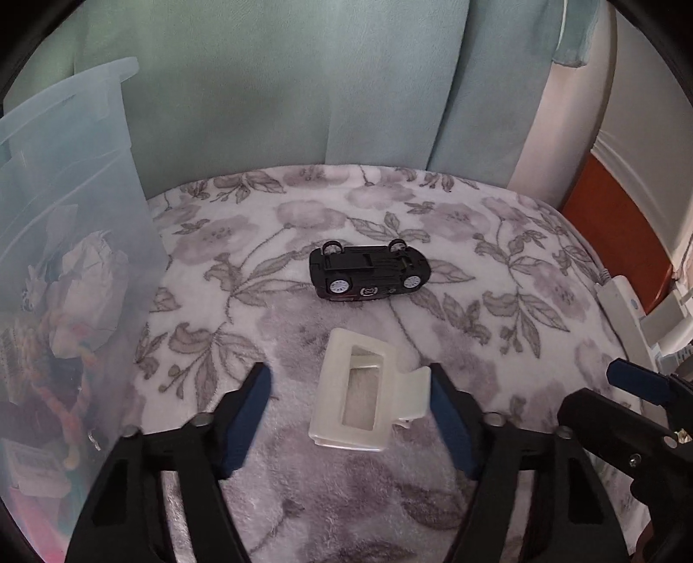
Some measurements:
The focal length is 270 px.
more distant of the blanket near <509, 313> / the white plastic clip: blanket
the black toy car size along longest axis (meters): 0.07
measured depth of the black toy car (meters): 0.15
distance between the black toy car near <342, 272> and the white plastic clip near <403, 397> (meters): 0.07
